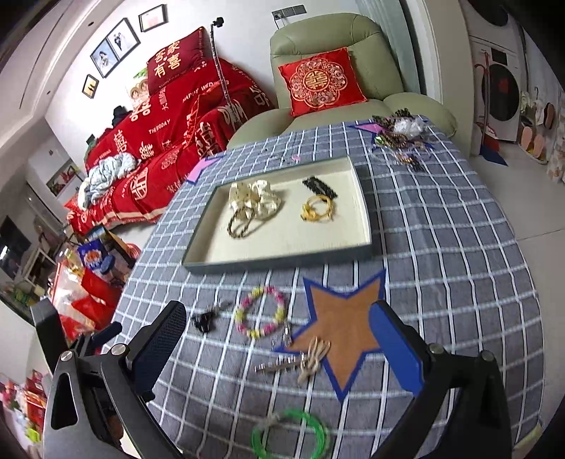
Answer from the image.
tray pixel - <283, 262>
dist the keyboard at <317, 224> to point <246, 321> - no keyboard in this image
